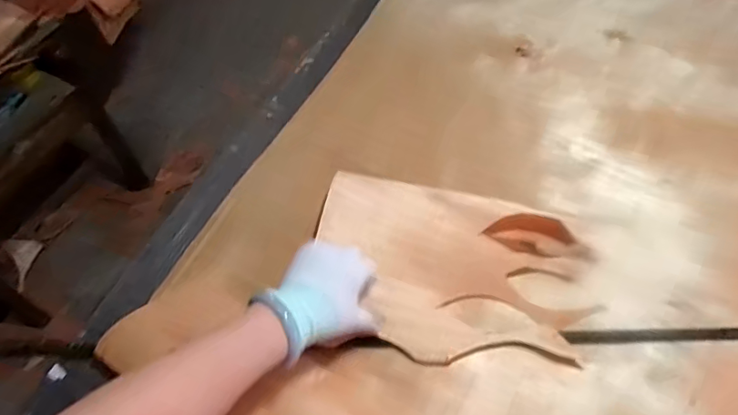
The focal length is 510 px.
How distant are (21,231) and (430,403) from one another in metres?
1.70

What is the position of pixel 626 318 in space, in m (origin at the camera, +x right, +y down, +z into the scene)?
(0.322, 0.140, 0.643)

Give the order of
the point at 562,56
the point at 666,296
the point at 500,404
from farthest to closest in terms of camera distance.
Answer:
1. the point at 562,56
2. the point at 666,296
3. the point at 500,404

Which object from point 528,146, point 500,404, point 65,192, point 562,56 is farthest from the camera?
point 65,192

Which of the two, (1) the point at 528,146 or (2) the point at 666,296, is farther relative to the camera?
(1) the point at 528,146

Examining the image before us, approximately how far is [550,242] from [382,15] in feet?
1.71

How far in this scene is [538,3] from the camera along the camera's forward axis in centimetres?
99.2

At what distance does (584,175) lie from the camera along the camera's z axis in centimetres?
76.9

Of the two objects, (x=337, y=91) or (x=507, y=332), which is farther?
(x=337, y=91)

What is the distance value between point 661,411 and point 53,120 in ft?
4.71

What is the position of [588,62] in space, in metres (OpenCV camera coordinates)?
(0.381, -0.253, 0.894)

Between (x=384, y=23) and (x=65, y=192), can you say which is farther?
(x=65, y=192)

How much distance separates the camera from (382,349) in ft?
2.05

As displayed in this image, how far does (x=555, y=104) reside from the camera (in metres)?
0.83

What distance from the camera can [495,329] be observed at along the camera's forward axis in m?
0.64

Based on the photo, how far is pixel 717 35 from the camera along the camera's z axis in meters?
0.93

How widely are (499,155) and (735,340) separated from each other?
382 mm

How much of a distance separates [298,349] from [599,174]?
53.3 cm

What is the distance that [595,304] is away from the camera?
2.149ft

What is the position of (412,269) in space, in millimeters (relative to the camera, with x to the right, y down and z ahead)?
(56, 81, 667)

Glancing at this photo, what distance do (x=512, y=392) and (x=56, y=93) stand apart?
130.2 cm

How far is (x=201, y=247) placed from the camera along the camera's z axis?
2.331 ft

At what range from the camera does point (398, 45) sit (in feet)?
2.90
